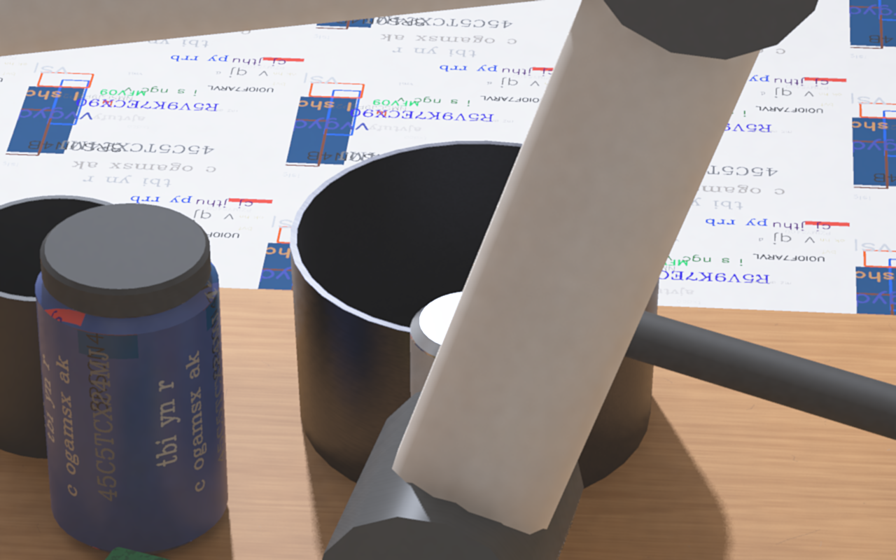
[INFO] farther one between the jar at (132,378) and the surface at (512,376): The jar at (132,378)
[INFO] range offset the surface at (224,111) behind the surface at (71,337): 1.61 m
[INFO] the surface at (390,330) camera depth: 1.65 m
